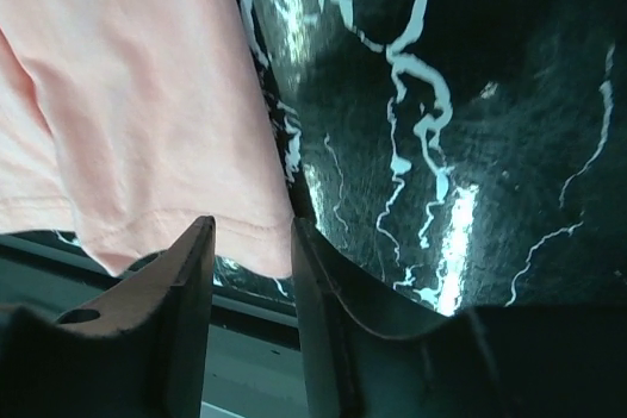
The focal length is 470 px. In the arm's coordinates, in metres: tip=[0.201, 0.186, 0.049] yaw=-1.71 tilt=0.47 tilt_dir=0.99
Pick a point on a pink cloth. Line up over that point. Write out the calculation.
Pink cloth: pixel (57, 39)
Where the gripper would land: (297, 155)
Offset right in the image ≈ -0.105 m
Offset up in the image ≈ 0.030 m
Image right, in the arm's axes = (cos(yaw), sin(yaw)) = (cos(-1.71), sin(-1.71)) = (-0.139, -0.990)
Image up, in the arm's axes = (-sin(yaw), cos(yaw)) = (0.990, -0.139)
Move = offset right * image right + offset up * image up = -0.105 * (-0.139, -0.990) + 0.030 * (0.990, -0.139) = (0.044, 0.100) m
Target = tip + move = (0.201, 0.186) + (0.044, 0.100) = (0.245, 0.286) m
Distance to move = sqrt(0.044^2 + 0.100^2) = 0.109 m
Lined up to begin with (within 0.02 m)? 0.109 >= 0.02, so no
